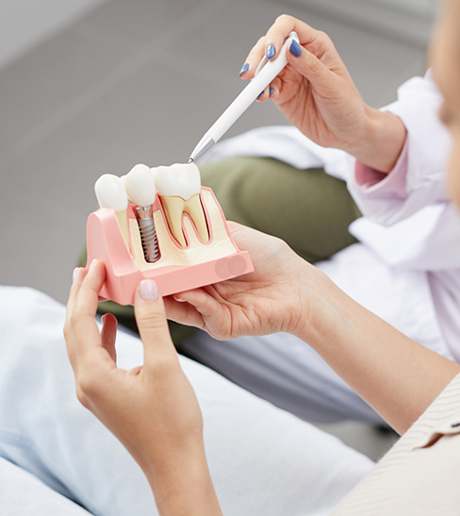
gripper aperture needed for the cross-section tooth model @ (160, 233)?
9.7cm or so.
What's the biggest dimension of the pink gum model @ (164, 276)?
close to 9.3cm
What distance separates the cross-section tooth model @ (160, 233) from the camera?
That's 53.8cm.
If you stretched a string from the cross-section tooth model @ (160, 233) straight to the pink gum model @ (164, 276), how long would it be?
Approximately 4.3cm.
